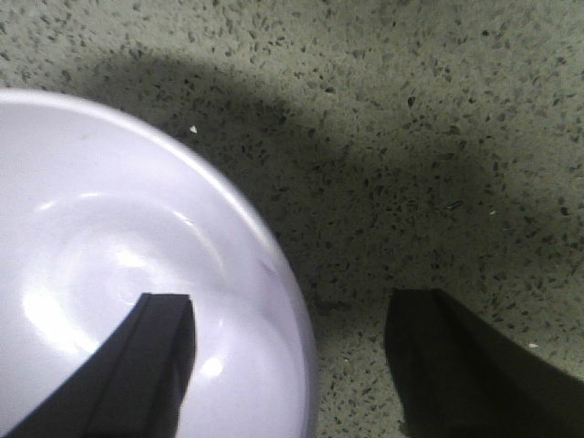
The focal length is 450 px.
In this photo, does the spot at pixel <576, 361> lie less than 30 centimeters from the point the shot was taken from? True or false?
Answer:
true
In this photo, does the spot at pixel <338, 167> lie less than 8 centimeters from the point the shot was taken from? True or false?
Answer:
false
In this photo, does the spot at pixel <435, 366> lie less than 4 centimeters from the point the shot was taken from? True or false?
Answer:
false
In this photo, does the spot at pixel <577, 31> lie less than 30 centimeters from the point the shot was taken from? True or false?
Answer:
true
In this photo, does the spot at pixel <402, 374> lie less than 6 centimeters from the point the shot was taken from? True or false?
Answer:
false
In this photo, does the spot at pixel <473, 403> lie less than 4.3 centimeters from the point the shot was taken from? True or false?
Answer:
false
